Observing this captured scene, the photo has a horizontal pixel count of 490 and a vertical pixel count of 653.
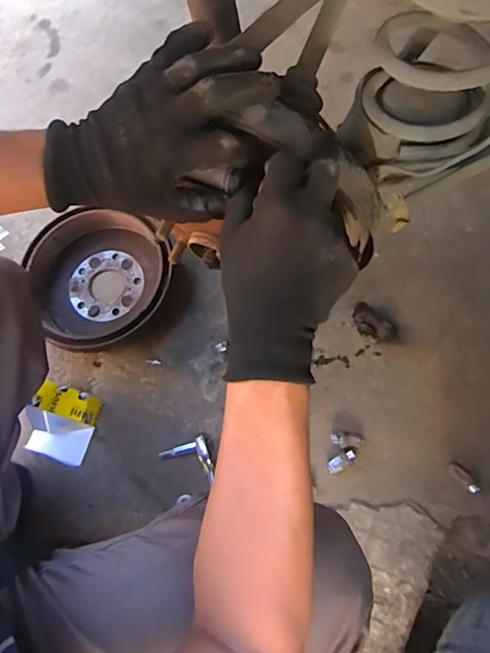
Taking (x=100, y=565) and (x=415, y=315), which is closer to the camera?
(x=100, y=565)

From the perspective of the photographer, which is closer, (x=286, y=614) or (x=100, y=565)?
(x=286, y=614)

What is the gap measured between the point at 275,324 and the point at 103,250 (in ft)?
2.106

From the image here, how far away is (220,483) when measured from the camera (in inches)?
13.19

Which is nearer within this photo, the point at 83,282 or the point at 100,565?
the point at 100,565

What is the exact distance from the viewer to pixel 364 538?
0.696 metres

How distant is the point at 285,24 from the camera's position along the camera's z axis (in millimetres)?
432

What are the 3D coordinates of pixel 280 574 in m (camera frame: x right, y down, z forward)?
(0.023, 0.163, 0.308)

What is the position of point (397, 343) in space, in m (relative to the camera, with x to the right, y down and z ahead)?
(0.252, 0.028, 0.777)

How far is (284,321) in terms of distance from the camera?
32.5 centimetres

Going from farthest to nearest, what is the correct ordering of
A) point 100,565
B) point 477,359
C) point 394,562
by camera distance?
1. point 477,359
2. point 394,562
3. point 100,565

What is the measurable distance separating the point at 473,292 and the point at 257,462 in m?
0.642

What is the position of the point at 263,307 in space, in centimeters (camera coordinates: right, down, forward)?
(1.3, -1.3, 32.1)

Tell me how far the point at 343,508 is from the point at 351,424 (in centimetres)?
12.5

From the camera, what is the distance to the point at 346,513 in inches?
28.00

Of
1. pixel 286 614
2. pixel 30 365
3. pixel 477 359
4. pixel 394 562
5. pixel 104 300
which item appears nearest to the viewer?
pixel 286 614

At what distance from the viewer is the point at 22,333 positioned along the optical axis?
57.8 cm

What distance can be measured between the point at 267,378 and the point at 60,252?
68.2cm

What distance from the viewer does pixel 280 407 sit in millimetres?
322

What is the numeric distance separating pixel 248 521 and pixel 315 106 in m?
0.405

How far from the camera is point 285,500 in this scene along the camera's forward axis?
315mm

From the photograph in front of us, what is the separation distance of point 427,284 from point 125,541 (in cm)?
63.4

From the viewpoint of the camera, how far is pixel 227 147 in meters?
0.326
